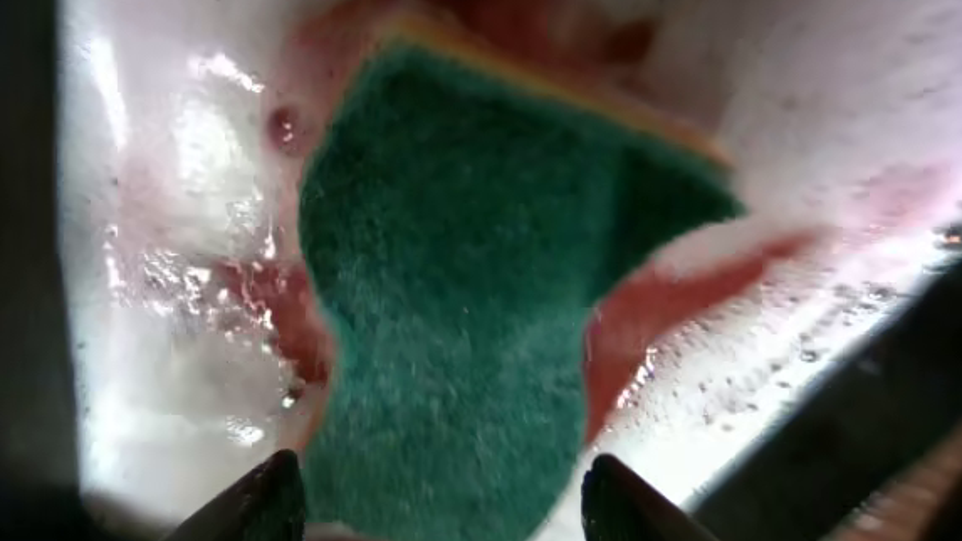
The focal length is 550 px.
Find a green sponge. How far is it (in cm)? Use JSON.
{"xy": [494, 200], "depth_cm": 10.5}
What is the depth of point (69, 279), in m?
0.113
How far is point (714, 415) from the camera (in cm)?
14.7
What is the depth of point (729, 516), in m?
0.154
